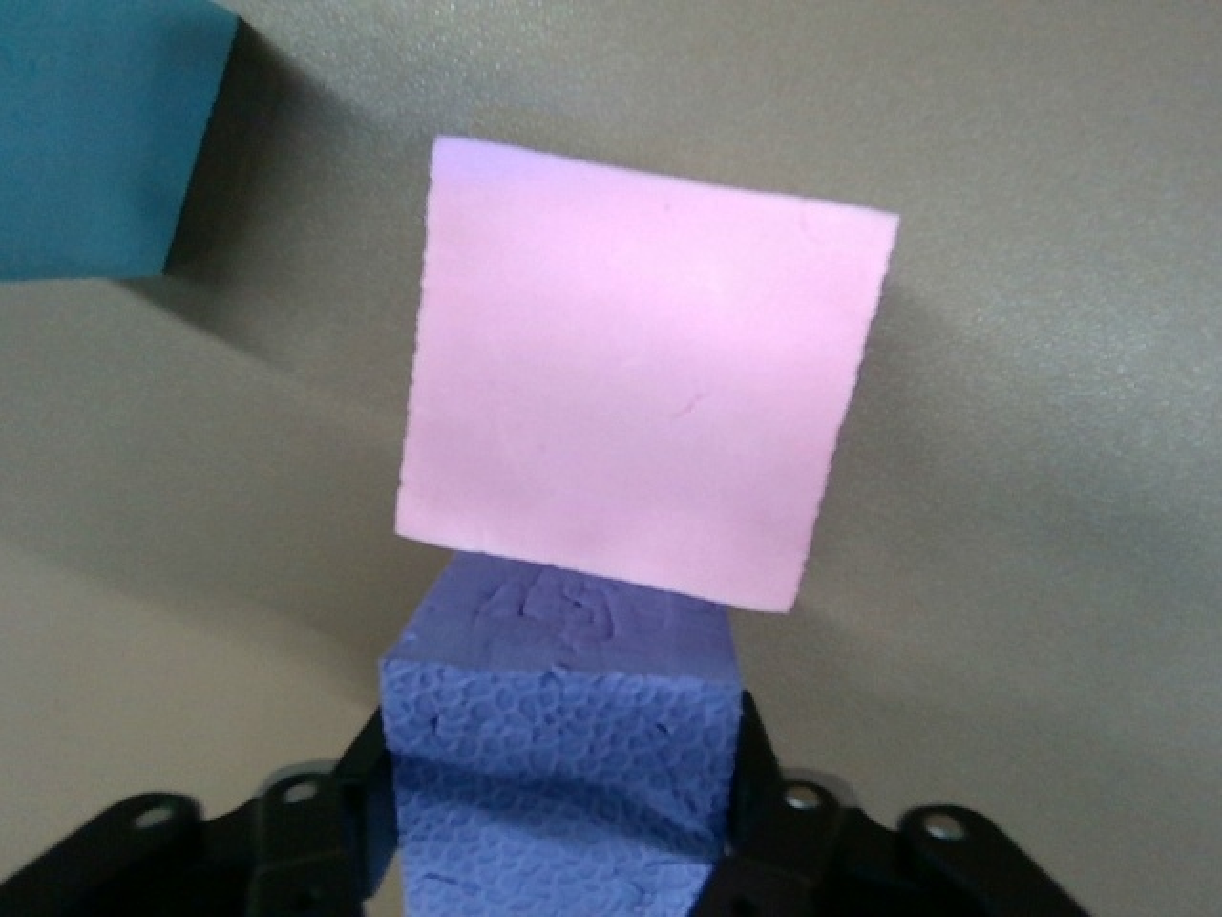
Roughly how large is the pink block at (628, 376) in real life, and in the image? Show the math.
Real span ~ 6.1 cm
Edge pixels: (418, 340), (843, 414)
Apparent span = sqrt((843 - 418)**2 + (414 - 340)**2) = 431 px
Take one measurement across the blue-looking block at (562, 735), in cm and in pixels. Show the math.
Real span ~ 5.8 cm
Edge pixels: (386, 735), (736, 735)
Apparent span = 736 - 386 = 350 px
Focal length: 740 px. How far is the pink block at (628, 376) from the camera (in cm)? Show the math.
Depth = focal length * real span / apparent span = 740 * 6.1 / 431 = 10.5 cm
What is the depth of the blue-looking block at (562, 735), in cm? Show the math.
Depth = focal length * real span / apparent span = 740 * 5.8 / 350 = 12.3 cm
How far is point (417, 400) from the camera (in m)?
0.108
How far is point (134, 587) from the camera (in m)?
0.192
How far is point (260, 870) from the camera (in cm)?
8.9
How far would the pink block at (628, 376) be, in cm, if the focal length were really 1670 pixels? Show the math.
Depth = focal length * real span / apparent span = 1670 * 6.1 / 431 = 23.6 cm
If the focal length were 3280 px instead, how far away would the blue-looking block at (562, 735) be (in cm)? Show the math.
Depth = focal length * real span / apparent span = 3280 * 5.8 / 350 = 54.4 cm
